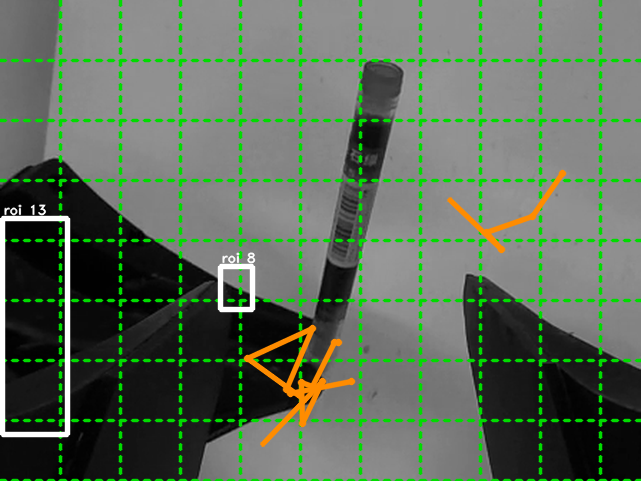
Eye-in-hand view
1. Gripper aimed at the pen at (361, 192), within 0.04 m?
Yes.
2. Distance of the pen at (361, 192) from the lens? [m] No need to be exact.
0.14 m.
